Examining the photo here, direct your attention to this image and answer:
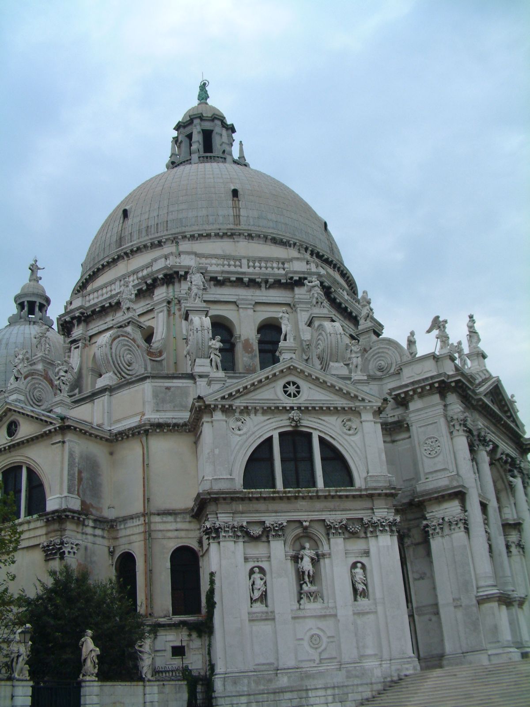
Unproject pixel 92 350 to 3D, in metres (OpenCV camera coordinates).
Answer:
(-8.94, -0.15, 43.38)

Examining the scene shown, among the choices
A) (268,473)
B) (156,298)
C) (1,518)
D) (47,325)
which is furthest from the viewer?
(47,325)

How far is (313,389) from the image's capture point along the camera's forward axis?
3312 centimetres

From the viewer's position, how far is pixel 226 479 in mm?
30609

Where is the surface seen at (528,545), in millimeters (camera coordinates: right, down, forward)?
(12679, 9230, 40438)

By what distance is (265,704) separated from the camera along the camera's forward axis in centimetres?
2758

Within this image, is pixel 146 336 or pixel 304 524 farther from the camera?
pixel 146 336

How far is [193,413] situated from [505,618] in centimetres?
1420

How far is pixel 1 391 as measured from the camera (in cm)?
4741

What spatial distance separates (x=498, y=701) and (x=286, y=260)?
78.4ft

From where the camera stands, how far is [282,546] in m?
30.3

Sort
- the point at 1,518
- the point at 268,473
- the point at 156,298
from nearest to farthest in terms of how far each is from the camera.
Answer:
the point at 1,518 < the point at 268,473 < the point at 156,298

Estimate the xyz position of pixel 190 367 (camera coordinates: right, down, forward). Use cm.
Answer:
(-331, 61, 3706)

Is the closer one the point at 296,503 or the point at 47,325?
the point at 296,503

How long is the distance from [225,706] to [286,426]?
406 inches

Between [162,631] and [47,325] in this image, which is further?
[47,325]

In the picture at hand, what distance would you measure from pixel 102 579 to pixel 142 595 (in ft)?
6.48

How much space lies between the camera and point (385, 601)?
30188 mm

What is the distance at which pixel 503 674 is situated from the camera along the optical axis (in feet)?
92.7

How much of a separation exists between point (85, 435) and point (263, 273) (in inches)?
528

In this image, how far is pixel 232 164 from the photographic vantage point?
51.2m

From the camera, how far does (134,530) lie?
32375 mm

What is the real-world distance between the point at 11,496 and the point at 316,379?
483 inches
